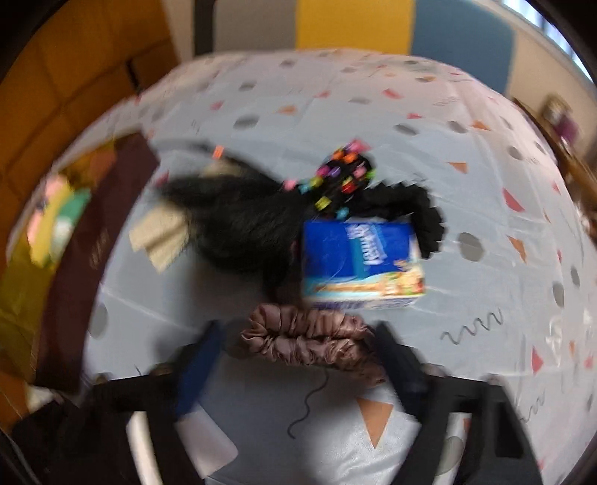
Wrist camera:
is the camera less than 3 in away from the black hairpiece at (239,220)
Nope
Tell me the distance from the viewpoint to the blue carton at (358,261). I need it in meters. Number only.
0.130
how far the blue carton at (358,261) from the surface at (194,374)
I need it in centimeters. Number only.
10.3
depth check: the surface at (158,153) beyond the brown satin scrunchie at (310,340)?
Yep
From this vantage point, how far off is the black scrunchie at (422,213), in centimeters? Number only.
13.2
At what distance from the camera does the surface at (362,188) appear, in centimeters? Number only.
14.6
